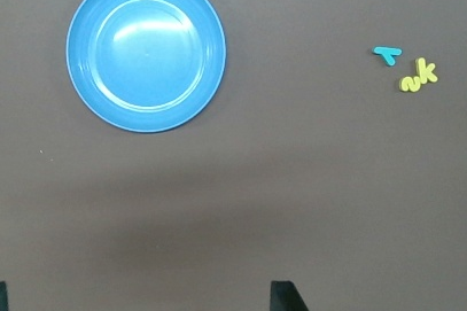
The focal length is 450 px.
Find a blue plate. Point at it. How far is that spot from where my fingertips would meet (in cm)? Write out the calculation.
Where the fingertips would meet: at (140, 291), depth ~ 16.4 cm
Blue plate: at (146, 46), depth ~ 56.5 cm
Forward = object depth - fingertip depth = 56.5 - 16.4 = 40.1 cm
Right of the fingertips ~ -1.8 cm
Down from the fingertips ~ -16.0 cm
Straight-line distance = sqrt(forward**2 + right**2 + down**2) = sqrt(40.1**2 + (-1.8)**2 + (-16.0)**2) = 43.2 cm
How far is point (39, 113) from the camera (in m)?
0.582
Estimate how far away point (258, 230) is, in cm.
59.6
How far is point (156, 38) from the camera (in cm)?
56.4
